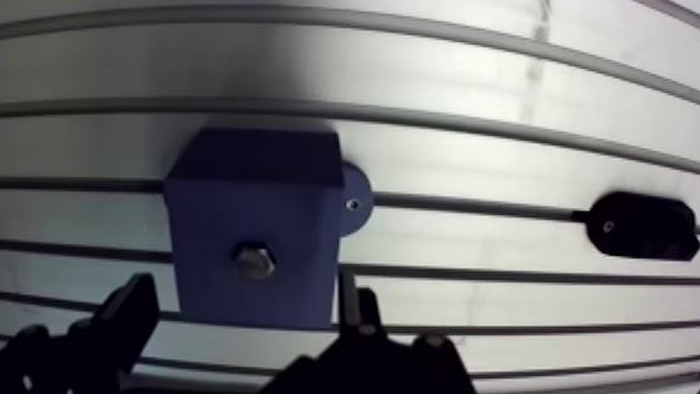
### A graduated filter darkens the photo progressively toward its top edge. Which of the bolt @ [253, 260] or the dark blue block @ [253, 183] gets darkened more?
the dark blue block

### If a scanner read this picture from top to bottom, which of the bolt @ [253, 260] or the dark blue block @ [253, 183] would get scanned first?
the dark blue block

